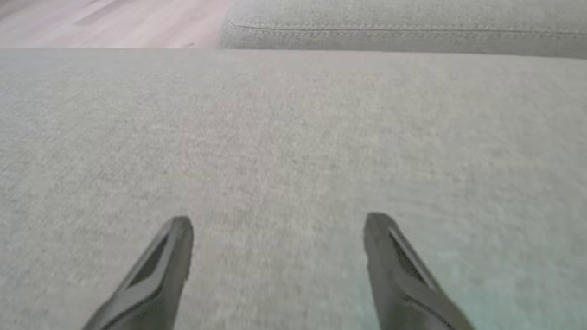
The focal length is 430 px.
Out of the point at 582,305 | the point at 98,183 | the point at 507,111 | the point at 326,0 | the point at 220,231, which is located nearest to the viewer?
the point at 582,305

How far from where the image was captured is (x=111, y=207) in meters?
0.145

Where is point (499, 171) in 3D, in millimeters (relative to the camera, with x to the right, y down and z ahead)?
(71, 2, 151)

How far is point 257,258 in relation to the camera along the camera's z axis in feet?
0.405

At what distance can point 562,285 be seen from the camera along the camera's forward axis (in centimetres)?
11.2

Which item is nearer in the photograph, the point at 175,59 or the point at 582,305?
the point at 582,305

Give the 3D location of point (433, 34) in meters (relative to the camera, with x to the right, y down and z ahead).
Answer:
(0.130, -0.121, 0.413)

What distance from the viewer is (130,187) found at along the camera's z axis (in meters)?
0.154

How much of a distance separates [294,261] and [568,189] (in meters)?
0.094

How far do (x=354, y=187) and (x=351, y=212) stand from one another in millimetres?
13

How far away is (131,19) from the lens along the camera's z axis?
5.267 ft

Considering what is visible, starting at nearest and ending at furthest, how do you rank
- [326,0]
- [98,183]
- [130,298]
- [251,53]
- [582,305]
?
[130,298] → [582,305] → [98,183] → [251,53] → [326,0]

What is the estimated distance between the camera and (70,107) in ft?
0.707

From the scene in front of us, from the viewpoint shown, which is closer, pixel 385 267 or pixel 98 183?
pixel 385 267

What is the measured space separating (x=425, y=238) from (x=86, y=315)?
98 mm

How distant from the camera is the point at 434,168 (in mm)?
155

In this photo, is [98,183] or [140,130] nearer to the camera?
[98,183]

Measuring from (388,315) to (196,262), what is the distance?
62 mm

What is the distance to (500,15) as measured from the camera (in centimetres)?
40.4

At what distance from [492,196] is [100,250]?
0.127 m

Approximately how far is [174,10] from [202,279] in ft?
5.628

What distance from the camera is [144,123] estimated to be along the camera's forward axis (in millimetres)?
195

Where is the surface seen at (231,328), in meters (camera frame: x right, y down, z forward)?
(-0.016, 0.042, 0.106)
